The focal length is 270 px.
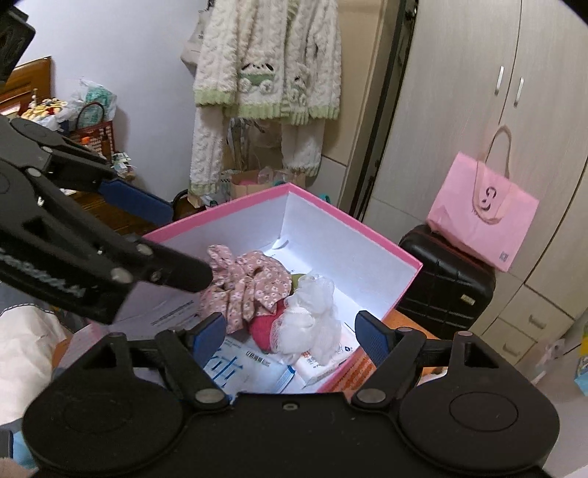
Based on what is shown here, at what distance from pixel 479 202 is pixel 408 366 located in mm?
836

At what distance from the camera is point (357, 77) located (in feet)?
2.994

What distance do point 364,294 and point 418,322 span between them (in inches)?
24.66

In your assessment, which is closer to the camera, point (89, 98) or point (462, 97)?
point (462, 97)

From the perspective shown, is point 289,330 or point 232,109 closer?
point 289,330

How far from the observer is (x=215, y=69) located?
0.651m

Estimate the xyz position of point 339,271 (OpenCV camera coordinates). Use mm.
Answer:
(67, 20, 365)

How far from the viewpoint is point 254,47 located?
66.9cm

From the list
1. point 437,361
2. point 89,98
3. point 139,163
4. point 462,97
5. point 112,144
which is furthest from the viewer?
point 139,163

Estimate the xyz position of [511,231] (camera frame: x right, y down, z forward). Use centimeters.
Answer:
(66.4, -7.6, 62.1)

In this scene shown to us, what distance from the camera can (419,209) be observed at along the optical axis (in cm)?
91.9

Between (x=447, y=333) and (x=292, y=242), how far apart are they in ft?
2.322

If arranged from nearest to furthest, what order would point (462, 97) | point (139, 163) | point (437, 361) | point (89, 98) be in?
point (437, 361), point (462, 97), point (89, 98), point (139, 163)

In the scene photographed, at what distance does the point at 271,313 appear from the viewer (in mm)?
279

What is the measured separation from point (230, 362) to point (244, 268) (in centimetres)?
10.1

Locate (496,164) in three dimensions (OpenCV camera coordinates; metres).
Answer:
(0.670, -0.297, 0.665)

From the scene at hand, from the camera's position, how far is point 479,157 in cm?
69.3

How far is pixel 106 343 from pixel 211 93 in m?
0.817

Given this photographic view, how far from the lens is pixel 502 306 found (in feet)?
2.750

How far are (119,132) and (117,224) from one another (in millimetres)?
503

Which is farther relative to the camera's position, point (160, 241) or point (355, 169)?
point (355, 169)

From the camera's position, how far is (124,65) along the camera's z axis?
0.857 metres

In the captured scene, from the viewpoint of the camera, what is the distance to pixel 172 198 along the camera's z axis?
1505 millimetres
